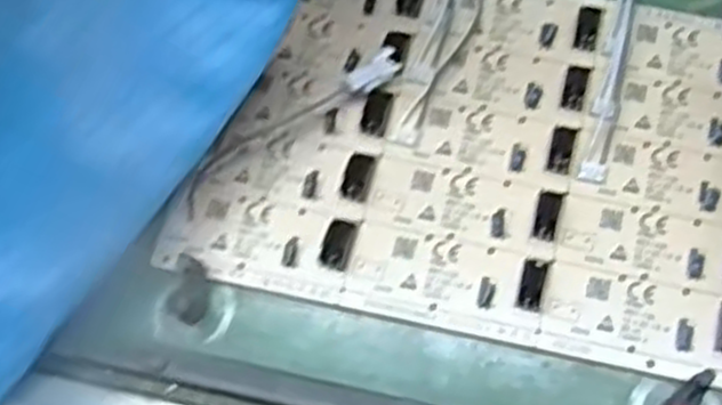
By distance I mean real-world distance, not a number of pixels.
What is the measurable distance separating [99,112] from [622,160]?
0.163 metres

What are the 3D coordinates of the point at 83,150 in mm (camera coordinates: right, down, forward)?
(-77, -15, 266)

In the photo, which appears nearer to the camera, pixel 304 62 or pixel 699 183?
pixel 699 183

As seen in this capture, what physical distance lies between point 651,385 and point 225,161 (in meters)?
0.161

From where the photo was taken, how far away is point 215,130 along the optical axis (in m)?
0.276

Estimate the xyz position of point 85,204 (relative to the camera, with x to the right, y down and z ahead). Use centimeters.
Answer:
(-7.8, 0.1, 27.2)

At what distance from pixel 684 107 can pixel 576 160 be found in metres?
0.044

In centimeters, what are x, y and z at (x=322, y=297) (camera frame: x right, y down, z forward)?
(-1.1, 3.1, 29.1)

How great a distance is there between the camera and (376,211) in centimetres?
29.6

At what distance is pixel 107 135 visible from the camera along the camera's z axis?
0.267 m

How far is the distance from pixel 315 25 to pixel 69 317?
12.8cm

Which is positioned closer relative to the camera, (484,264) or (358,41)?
(484,264)

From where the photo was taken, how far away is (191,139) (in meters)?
0.275

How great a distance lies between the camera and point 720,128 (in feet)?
0.932

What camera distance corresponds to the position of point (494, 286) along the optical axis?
0.281m

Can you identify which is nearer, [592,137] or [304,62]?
[592,137]

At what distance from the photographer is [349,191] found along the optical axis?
297mm

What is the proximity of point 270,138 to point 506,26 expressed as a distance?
0.093 meters

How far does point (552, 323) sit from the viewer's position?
27.4 centimetres

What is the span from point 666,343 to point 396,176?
0.345 feet

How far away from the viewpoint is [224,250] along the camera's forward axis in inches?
11.83
